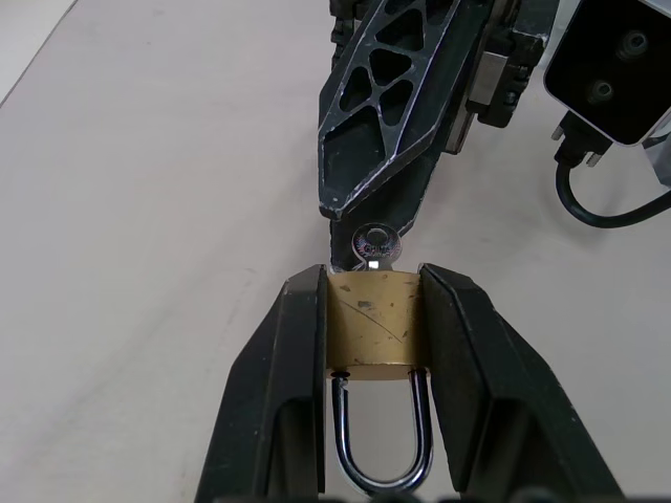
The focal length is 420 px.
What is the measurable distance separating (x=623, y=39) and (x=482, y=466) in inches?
4.93

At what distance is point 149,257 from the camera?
0.687 ft

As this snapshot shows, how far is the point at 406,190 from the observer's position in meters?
0.11

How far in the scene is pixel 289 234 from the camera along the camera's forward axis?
0.694 ft

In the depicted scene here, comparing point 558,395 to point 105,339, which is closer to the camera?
point 558,395

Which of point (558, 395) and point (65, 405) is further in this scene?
point (65, 405)

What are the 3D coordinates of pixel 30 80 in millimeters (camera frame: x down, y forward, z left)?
(-125, 295, 220)

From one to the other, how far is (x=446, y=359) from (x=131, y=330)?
0.16 metres

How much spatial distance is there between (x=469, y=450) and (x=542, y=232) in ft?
0.55

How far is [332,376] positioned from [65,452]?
142 millimetres

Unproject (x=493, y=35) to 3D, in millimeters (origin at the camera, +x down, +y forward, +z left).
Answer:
(-57, 107, -41)

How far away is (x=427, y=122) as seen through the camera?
89mm

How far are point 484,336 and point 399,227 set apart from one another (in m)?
0.05

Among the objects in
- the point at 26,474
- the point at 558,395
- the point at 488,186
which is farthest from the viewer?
the point at 488,186

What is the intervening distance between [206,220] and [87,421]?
0.11m

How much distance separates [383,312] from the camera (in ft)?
0.29

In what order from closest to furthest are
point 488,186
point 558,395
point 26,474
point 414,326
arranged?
point 558,395 < point 414,326 < point 26,474 < point 488,186

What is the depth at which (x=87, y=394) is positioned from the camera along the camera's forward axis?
17.5 cm

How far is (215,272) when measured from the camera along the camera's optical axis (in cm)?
20.2

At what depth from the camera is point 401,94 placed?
91 mm

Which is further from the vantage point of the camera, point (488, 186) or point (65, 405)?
point (488, 186)

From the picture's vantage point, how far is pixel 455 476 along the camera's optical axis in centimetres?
7.2

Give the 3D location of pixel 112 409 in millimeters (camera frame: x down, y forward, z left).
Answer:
(66, 171, 93)
